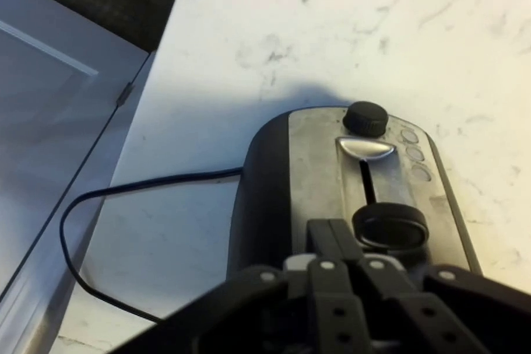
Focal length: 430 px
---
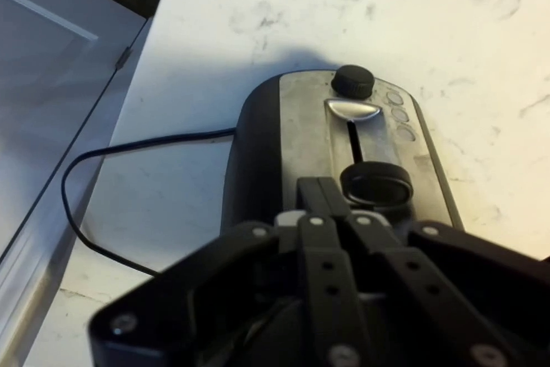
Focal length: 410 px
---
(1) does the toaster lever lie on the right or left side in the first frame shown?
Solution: Right.
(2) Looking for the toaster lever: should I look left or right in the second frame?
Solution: Right.
